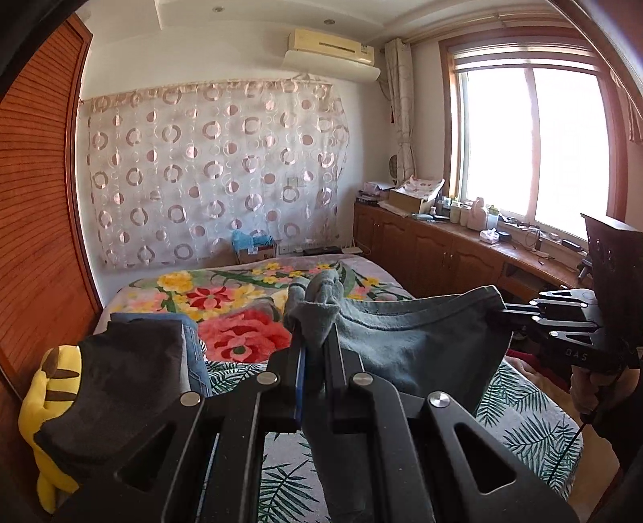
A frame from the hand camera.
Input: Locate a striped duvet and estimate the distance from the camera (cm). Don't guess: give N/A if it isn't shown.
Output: N/A
